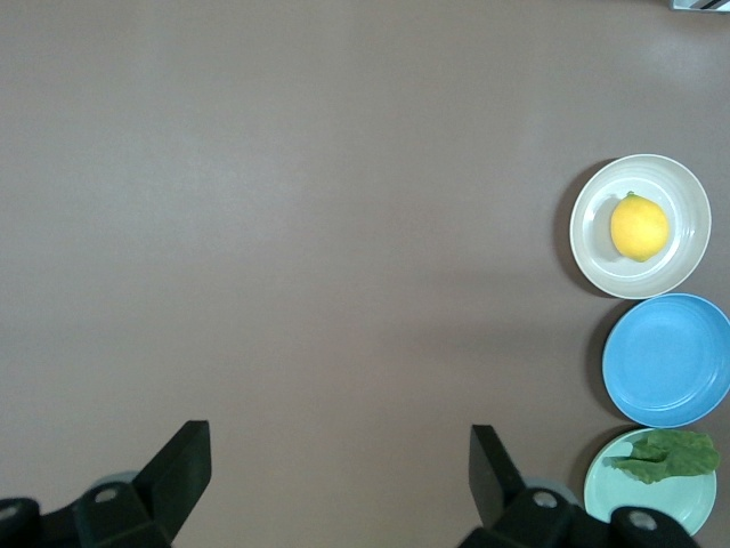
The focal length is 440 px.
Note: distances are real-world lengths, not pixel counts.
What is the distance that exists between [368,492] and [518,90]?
60.9 cm

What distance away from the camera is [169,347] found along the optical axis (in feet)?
2.02

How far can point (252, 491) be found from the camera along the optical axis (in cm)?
64.6

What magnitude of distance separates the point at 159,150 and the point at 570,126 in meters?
0.56

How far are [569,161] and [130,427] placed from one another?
28.54 inches

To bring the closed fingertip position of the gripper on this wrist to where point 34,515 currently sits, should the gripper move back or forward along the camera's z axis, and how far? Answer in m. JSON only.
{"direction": "back", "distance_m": 0.067}

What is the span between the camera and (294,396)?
0.63m

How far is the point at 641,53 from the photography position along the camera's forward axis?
597 mm

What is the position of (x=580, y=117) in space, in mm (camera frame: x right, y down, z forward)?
(291, -223, 604)

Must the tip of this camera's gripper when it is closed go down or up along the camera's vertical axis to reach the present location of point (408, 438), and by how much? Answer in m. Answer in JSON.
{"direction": "down", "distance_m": 0.172}

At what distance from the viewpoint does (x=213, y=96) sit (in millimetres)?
582

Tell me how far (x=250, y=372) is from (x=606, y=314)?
0.52 m

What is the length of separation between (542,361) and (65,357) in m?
0.68

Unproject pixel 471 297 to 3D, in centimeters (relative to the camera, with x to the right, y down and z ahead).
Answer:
(14.6, 2.6, 62.6)

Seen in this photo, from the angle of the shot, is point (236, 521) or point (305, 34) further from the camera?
point (236, 521)

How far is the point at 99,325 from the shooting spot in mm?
610

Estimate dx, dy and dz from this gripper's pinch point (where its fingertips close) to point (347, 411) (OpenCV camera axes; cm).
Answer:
(-2.0, 12.9, 47.4)

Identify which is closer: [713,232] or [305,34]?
[305,34]

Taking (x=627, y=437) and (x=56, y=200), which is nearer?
(x=56, y=200)

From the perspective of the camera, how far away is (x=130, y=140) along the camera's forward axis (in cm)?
58.4

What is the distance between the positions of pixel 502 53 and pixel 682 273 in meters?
0.39

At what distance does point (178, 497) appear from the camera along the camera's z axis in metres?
0.12

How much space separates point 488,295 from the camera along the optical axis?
627mm

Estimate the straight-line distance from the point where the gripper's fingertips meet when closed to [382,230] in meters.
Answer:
0.47

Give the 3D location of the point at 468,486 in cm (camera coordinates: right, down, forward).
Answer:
(14.9, 31.1, 65.8)
